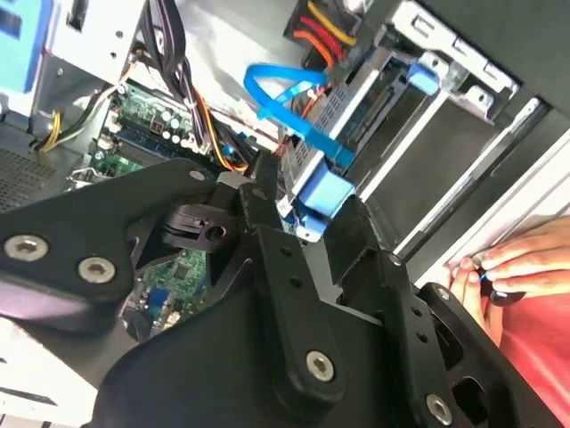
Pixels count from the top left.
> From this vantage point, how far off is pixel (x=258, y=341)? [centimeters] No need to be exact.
7 centimeters.
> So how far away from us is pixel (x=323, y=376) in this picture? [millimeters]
63 millimeters.
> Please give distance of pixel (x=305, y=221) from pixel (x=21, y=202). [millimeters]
223 millimeters.
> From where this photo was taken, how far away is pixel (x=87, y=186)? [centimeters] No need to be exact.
8 centimeters.
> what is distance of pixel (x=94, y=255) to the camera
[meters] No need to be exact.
0.07 meters.
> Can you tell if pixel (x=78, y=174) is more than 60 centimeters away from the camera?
No.
